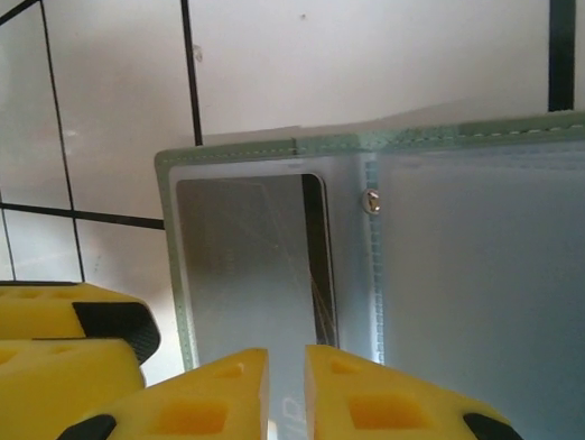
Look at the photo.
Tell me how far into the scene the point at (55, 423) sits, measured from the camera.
around 3.4 inches
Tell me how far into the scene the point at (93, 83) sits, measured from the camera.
around 6.8 inches
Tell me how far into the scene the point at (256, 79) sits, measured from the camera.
around 4.7 inches
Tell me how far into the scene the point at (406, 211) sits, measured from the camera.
around 3.9 inches
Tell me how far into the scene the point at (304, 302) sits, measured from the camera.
around 4.4 inches
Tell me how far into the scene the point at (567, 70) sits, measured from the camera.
around 3.0 inches
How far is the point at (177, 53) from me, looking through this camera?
around 5.5 inches
